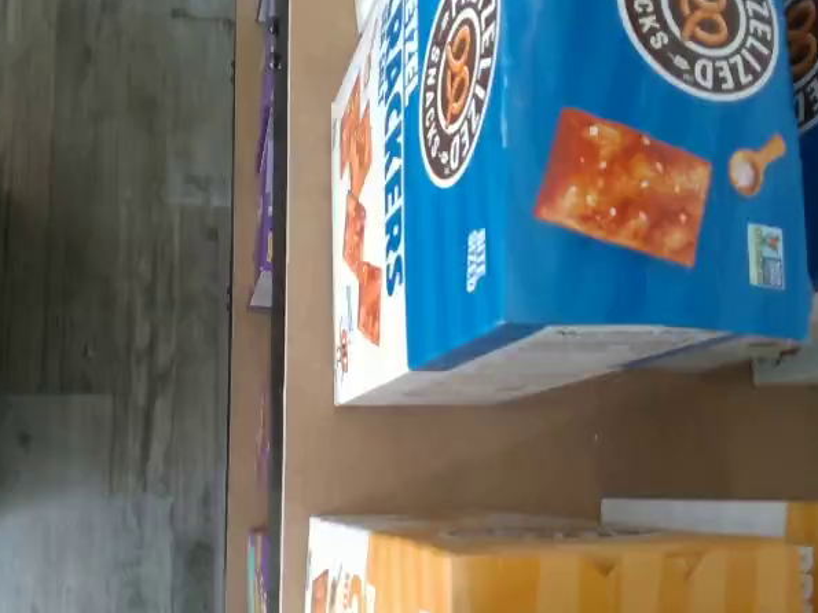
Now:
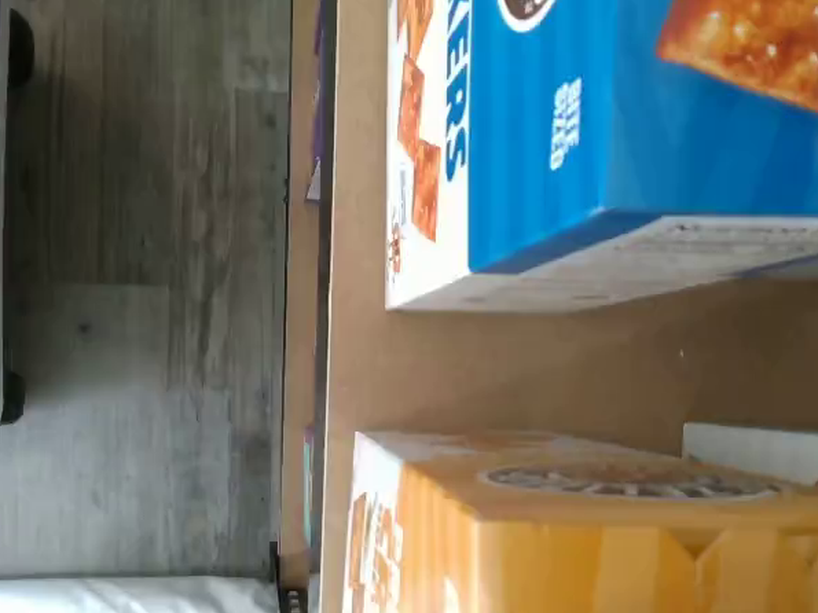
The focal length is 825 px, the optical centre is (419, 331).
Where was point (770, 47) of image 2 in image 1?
[612, 209]
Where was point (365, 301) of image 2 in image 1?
[316, 398]
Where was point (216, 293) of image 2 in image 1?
[159, 399]
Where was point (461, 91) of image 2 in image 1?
[397, 226]
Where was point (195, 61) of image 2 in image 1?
[141, 179]
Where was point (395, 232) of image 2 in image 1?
[342, 338]
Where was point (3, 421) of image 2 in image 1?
out of view
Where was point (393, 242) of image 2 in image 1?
[341, 346]
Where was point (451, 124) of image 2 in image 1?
[390, 251]
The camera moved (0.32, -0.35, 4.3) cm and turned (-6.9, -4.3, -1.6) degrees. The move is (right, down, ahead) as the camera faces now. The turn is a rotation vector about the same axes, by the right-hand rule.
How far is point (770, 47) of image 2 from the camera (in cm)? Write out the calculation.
Match in image 1: (612, 209)
Lens distortion: small
Without the rotation = (612, 209) rotated by (6.9, 4.3, 1.6) degrees = (689, 108)
Parallax in x = 689 - 770 = -81 px
Pixels from centre = 689 - 419 = 270 px
Depth = (focal length * move right - pixels from centre * move ahead) / parallax = (825 * 0.32 - 270 * 4.3) / (-81) = (264 - 1161) / (-81) = -897 / (-81) = 11.1 cm
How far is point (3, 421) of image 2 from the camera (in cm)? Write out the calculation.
Match in image 1: out of view, so can't triangulate
Estimated depth ≈ 83.0 cm
